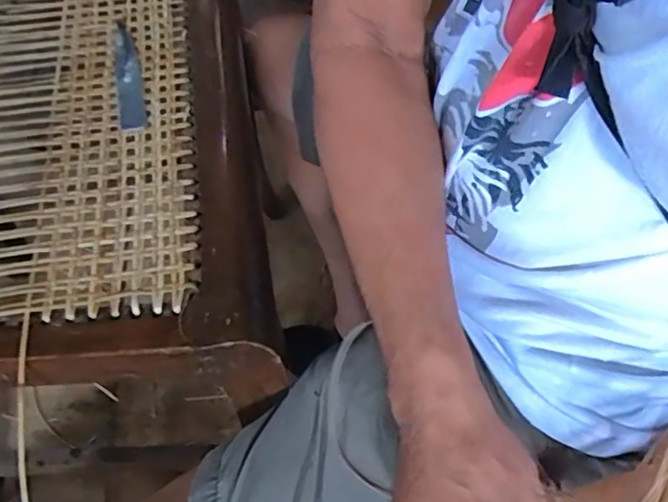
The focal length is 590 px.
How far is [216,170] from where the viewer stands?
484 millimetres

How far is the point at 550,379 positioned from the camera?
361mm

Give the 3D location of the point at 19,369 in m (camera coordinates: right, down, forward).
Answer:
(-0.204, 0.077, 0.383)

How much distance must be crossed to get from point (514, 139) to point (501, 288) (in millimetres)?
108

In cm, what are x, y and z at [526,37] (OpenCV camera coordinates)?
(8.4, -9.3, 25.9)

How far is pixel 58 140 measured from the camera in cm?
48.9

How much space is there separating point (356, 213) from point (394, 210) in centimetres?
2.4

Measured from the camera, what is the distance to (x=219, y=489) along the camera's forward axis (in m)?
0.412

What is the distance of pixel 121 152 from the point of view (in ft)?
1.576

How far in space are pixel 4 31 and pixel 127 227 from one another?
0.915ft

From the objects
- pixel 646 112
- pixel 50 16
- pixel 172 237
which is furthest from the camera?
pixel 50 16

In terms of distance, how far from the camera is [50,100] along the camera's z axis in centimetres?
51.4

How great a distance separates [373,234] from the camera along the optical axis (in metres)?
0.334

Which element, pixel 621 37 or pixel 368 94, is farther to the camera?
pixel 368 94

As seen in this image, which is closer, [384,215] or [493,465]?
[493,465]

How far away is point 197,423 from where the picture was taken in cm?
79.1

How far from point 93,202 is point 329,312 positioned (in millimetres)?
479

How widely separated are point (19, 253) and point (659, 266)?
1.356ft

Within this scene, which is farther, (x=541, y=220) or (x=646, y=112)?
(x=541, y=220)

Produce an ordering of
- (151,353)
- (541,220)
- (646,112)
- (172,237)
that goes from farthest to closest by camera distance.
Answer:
(172,237)
(151,353)
(541,220)
(646,112)

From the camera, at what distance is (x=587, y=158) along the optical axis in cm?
28.2

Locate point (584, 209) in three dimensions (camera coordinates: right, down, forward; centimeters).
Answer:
(13.0, -2.1, 30.2)

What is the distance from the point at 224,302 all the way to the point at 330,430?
114 mm
